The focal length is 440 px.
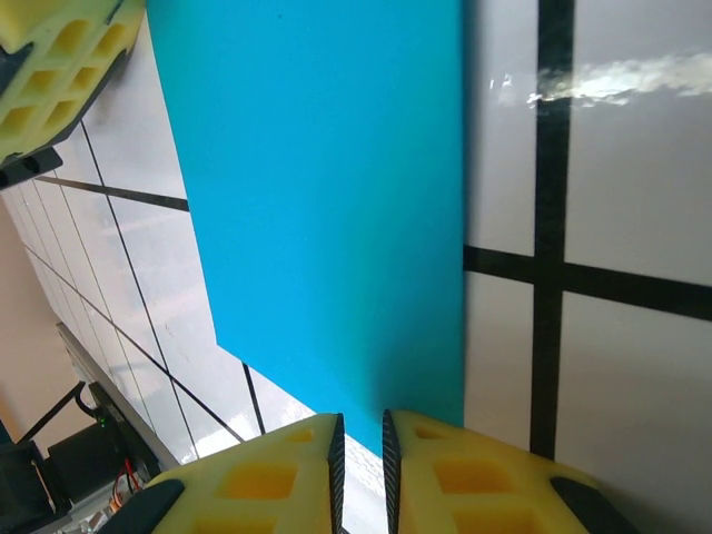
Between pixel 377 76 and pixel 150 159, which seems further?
pixel 150 159

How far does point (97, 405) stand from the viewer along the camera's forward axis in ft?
1.660

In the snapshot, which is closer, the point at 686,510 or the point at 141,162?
the point at 686,510

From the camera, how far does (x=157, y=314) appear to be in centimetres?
20.7

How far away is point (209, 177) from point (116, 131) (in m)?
0.068

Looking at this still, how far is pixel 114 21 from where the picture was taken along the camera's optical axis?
100 millimetres

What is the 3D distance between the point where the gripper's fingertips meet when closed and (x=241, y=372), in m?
0.072

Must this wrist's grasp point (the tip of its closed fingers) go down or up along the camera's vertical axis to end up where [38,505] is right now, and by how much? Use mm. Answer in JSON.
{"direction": "down", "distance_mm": 171}

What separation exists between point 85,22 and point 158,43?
0.023 m

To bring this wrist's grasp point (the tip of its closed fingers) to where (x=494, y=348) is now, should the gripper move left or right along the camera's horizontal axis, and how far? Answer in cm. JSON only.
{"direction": "right", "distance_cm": 1.9}

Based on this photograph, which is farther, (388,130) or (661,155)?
(388,130)

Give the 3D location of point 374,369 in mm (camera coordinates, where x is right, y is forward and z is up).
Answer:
(4, 93, -21)

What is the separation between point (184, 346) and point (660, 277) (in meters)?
0.185

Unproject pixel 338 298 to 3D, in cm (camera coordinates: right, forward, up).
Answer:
(-0.4, 9.5, -0.6)

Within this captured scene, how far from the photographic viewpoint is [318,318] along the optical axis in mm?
104

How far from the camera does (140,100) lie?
0.434ft

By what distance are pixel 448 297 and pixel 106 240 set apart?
21.8 centimetres

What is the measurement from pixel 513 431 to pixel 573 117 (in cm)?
4.9

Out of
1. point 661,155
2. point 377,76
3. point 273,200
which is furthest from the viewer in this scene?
point 273,200

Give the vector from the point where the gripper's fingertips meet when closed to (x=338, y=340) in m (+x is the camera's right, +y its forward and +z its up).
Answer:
(-0.006, 0.008, 0.019)

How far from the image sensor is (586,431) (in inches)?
2.41

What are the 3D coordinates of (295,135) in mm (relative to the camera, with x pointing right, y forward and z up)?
(-12, 86, 27)

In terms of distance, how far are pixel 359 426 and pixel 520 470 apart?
1.86 inches

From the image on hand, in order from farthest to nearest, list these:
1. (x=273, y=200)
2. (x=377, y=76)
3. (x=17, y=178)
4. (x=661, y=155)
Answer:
(x=17, y=178) > (x=273, y=200) > (x=377, y=76) > (x=661, y=155)

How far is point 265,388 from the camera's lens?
142 mm

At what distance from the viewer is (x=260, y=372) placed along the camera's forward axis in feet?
0.457

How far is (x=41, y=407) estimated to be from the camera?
684mm
